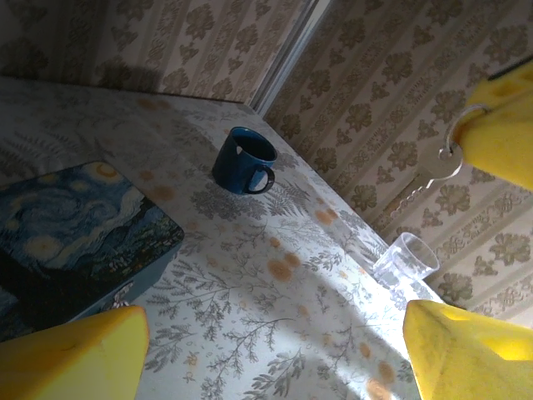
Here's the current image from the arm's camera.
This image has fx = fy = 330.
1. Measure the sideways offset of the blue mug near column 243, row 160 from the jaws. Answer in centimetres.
About 4.4 cm to the left.
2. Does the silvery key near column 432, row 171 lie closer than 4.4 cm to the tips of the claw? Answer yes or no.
No.
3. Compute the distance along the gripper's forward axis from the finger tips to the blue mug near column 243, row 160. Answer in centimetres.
41.8 cm from the fingertips.
